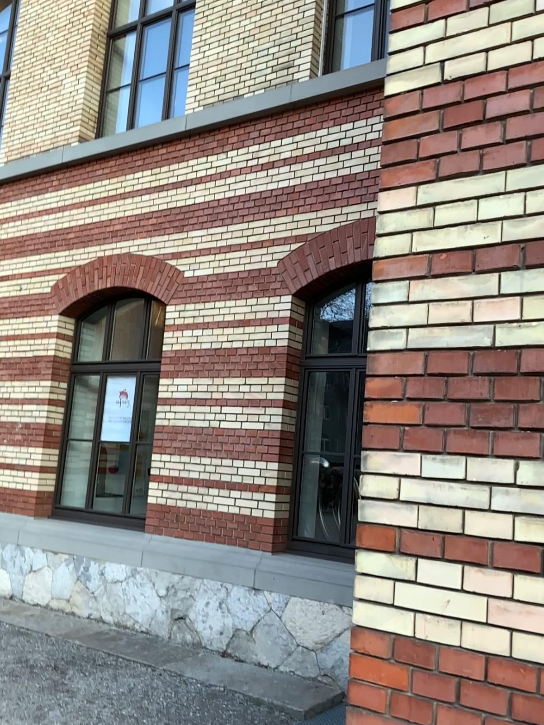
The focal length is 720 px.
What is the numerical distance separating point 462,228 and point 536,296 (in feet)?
0.98

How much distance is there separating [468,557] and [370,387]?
21.4 inches

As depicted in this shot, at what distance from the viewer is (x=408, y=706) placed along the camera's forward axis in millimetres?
1860

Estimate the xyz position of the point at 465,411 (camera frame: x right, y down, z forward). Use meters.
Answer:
(0.52, 0.13, 1.91)

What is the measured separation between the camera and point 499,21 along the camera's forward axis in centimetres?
205

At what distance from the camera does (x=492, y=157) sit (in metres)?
1.99

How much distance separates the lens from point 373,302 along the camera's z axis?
2.12 metres

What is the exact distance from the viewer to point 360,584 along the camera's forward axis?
2.01 metres

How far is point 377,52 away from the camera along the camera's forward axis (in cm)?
230

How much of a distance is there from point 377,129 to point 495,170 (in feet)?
1.67

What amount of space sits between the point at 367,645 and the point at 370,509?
1.20 ft

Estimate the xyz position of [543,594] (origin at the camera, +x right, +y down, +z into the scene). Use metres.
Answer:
(0.65, 0.56, 1.71)

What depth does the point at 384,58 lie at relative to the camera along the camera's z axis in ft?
7.46

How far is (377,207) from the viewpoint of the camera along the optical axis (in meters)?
2.20

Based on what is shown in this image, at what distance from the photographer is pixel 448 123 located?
208cm

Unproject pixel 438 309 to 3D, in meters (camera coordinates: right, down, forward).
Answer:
(0.46, -0.15, 2.00)

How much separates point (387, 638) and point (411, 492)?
396 millimetres
